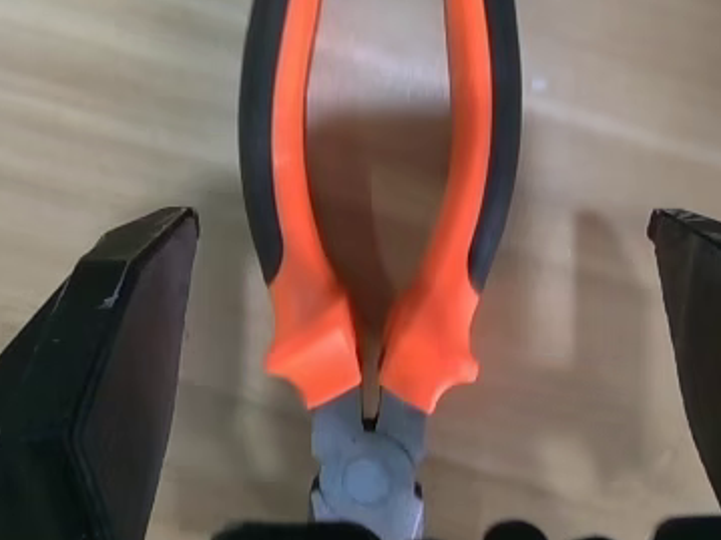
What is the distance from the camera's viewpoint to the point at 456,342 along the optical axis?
16.1 cm

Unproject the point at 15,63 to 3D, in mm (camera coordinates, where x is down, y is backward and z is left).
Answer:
(-46, -173, 77)

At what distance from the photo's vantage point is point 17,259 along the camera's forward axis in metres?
0.18

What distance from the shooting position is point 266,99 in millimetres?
159

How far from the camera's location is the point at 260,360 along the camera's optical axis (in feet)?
0.59

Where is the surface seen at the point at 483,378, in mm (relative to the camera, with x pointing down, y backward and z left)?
(23, -177, -27)

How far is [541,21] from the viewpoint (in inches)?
6.61

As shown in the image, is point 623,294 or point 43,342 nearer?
point 43,342

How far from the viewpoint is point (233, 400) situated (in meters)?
0.18

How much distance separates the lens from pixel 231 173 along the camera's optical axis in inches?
6.86

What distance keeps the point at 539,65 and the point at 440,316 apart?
0.192 feet

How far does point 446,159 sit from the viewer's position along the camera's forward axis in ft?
0.57

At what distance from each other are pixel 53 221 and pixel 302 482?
0.08 metres

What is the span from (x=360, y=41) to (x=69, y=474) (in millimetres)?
117

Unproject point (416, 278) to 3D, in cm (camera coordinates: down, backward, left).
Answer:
(0.1, -16.4, -1.2)

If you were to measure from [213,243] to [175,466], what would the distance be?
5.0 centimetres

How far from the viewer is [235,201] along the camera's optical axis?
175 mm

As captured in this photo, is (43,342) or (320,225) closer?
(43,342)

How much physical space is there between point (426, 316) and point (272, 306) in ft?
0.12

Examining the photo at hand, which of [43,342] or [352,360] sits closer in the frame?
[43,342]

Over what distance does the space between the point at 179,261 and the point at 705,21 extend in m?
0.12
